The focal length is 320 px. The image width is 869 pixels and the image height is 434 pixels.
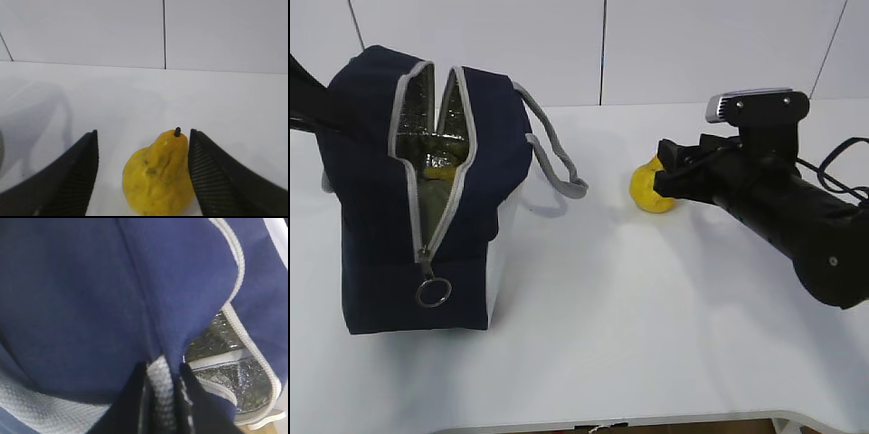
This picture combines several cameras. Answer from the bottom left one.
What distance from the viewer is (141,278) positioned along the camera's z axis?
10.1cm

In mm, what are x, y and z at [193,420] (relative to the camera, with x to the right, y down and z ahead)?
(12, 23, 81)

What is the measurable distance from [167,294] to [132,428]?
0.044 m

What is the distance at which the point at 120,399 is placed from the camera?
9.4 cm

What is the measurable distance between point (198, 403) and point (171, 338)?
2.3 cm

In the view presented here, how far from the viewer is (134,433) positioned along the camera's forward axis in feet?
0.251

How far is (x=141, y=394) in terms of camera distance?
92 mm

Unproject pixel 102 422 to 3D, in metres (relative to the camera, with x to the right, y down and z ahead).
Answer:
(-0.010, 0.024, 0.082)

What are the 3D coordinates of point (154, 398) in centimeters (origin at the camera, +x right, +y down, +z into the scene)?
(0.3, 2.1, 9.9)

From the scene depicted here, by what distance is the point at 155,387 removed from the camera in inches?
3.91

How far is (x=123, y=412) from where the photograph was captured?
85 millimetres

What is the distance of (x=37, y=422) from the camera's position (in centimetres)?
13.5

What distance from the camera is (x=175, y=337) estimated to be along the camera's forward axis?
0.104 m

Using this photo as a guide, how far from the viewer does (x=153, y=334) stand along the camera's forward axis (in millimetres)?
103
